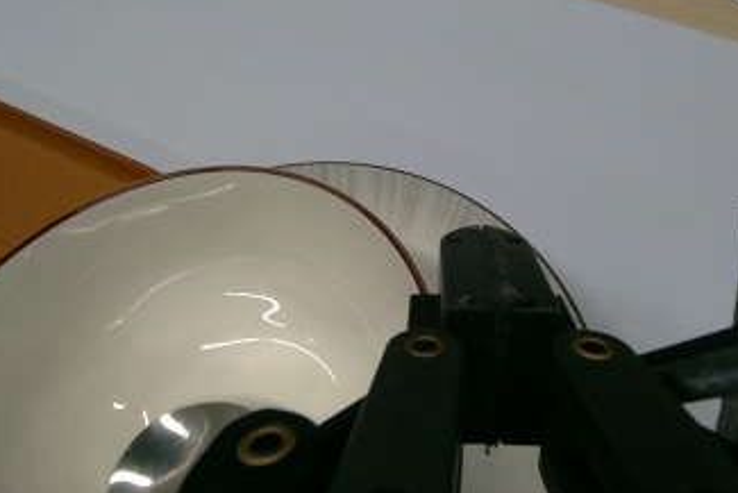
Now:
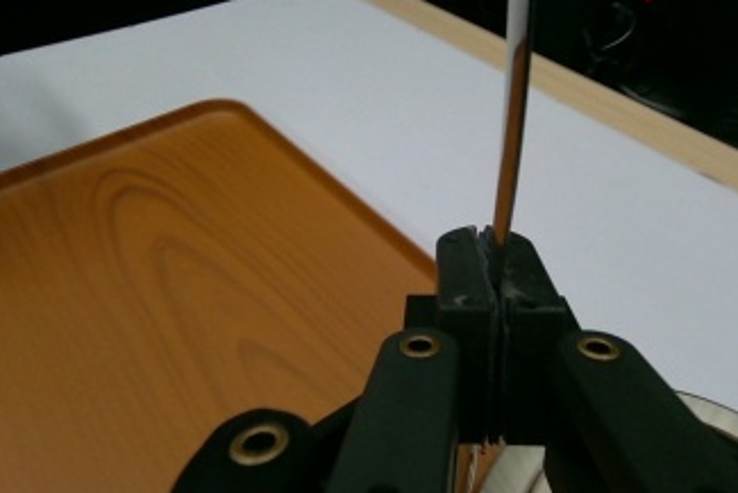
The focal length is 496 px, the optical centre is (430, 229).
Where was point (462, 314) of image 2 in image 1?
on the gripper
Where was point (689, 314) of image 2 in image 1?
[367, 91]
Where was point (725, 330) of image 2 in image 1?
[408, 97]
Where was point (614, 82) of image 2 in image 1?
out of view
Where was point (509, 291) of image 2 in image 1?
on the gripper
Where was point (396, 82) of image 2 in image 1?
out of view
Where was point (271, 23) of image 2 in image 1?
out of view
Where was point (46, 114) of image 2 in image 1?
out of view
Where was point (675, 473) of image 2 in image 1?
on the gripper
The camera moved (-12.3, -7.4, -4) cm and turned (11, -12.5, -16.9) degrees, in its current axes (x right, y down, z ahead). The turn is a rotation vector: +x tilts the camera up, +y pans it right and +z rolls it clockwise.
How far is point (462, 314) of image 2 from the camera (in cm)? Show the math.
Match in image 1: it moves with the camera, so can't triangulate
Depth: about 7.8 cm
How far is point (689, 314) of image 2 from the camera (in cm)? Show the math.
Match in image 1: (367, 91)
Lens distortion: small
Corrected for the turn = (367, 91) rotated by (-11, 12.5, 16.9) degrees = (503, 192)
Disparity in x = 503 - 689 = -186 px
Pixels from centre = 503 - 430 = 73 px
Depth = (focal length * move right - pixels from centre * move ahead) / disparity = (496 * (-12.3) - 73 * (-4)) / (-186) = (-6100.8 - (-292)) / (-186) = -5808.8 / (-186) = 31.2 cm
